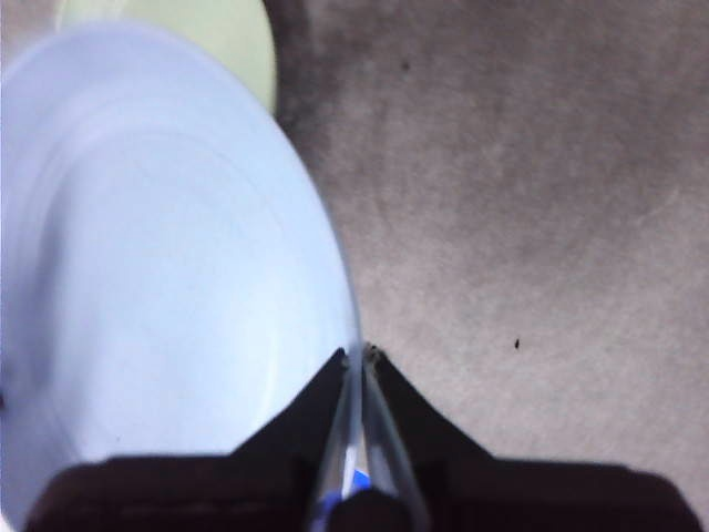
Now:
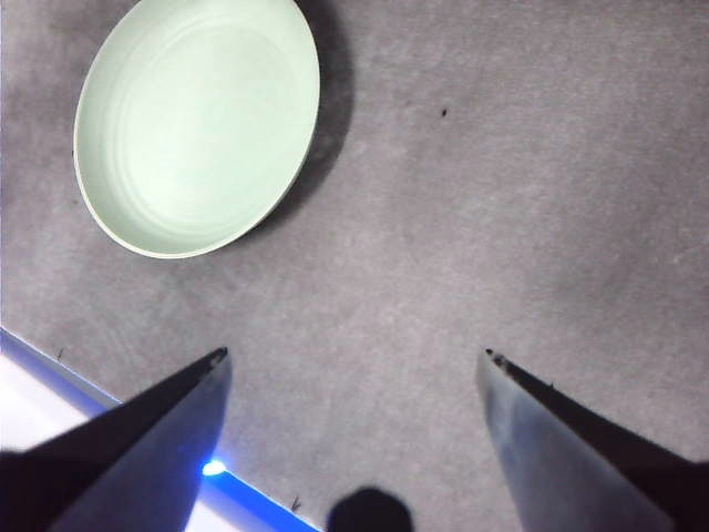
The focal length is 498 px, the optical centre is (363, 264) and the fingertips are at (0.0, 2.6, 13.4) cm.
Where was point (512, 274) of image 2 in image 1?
[479, 238]
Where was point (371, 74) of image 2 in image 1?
[329, 24]
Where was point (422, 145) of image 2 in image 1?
[387, 105]
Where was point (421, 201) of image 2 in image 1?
[390, 165]
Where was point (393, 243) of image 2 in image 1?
[367, 208]
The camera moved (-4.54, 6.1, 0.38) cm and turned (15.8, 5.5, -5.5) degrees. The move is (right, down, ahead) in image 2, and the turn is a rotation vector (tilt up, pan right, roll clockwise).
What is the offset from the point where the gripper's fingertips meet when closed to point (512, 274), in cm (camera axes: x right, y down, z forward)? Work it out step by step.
In image 1: (479, 238)
Lens distortion: small
With the camera's turn undone = (479, 238) rotated by (-15.8, -5.5, 5.5) degrees = (427, 386)
Shift in y = 386 - 274 = 112 px
Pixels from centre = 386 - 264 = 122 px
Depth = (focal length * move down - pixels from centre * move ahead) / shift = (498 * 6.1 - 122 * 0.38) / 112 = (3037.8 - 46.36) / 112 = 2991.44 / 112 = 26.7 cm
Right of the camera = (x - centre x) * depth / focal length = (512 - 363) * 26.7 / 498 = 8.0 cm
Down from the camera = (y - centre y) * depth / focal length = (274 - 264) * 26.7 / 498 = 0.5 cm
From the fingertips = (right, down, depth) - fingertips = (8.0, 0.5, 26.7) - (0.0, 2.6, 13.4) = (8.0, -2.1, 13.3) cm
Would closing now pinch that exact spot? no
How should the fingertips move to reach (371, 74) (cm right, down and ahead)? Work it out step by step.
In image 1: (329, 24)
Lens distortion: small
With the camera's turn undone = (329, 24) rotated by (-15.8, -5.5, 5.5) degrees = (301, 171)
Shift in y = 171 - 74 = 97 px
Pixels from centre = 171 - 264 = -93 px
Depth = (focal length * move down - pixels from centre * move ahead) / shift = (498 * 6.1 - (-93) * 0.38) / 97 = (3037.8 - (-35.34)) / 97 = 3073.14 / 97 = 31.7 cm
Right of the camera = (x - centre x) * depth / focal length = (371 - 363) * 31.7 / 498 = 0.5 cm
Down from the camera = (y - centre y) * depth / focal length = (74 - 264) * 31.7 / 498 = -12.1 cm
From the fingertips = (right, down, depth) - fingertips = (0.5, -12.1, 31.7) - (0.0, 2.6, 13.4) = (0.5, -14.7, 18.3) cm
Would closing now pinch that exact spot? no
